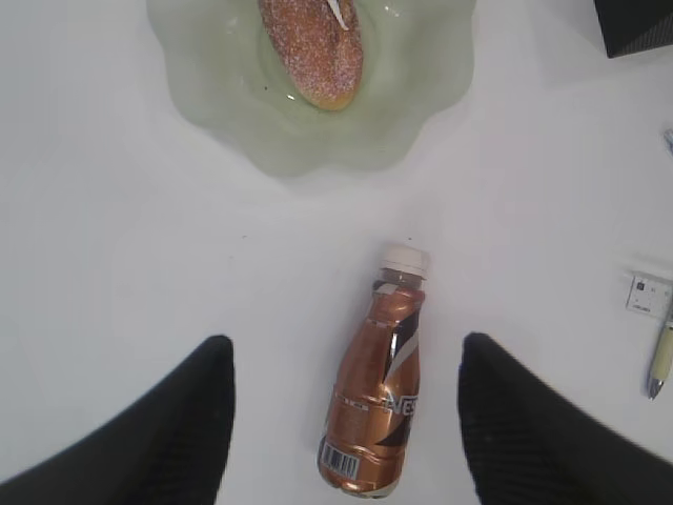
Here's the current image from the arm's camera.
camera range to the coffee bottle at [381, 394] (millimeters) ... 334
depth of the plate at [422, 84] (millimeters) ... 367
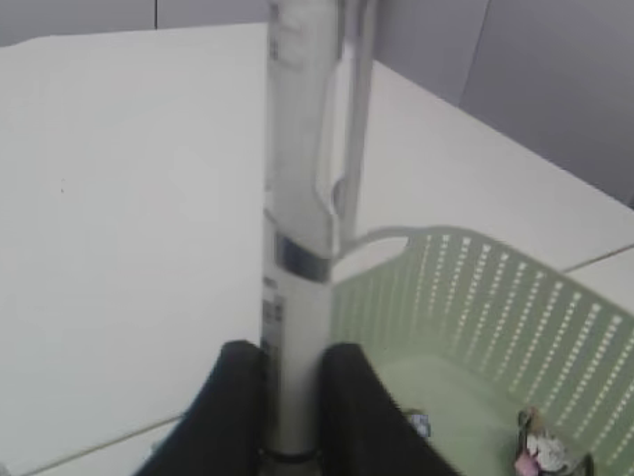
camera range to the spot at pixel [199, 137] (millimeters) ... 656
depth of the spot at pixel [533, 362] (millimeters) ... 410
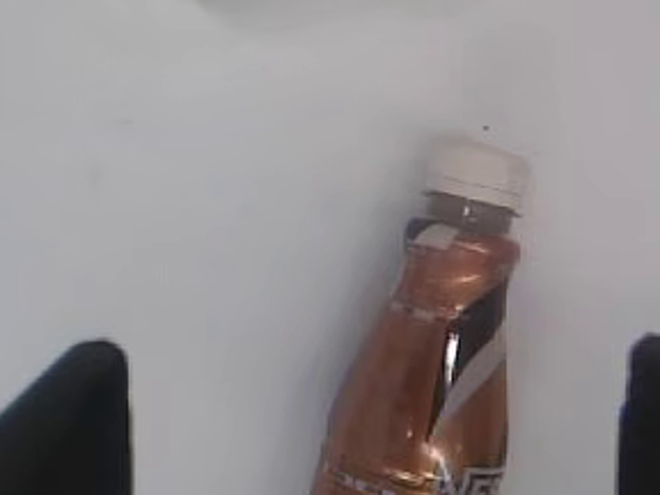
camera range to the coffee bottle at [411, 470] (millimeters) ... 343
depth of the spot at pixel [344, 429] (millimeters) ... 357
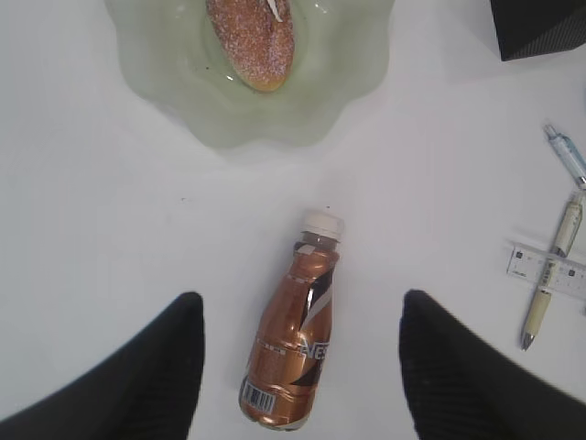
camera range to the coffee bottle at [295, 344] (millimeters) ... 334
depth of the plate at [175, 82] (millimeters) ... 365
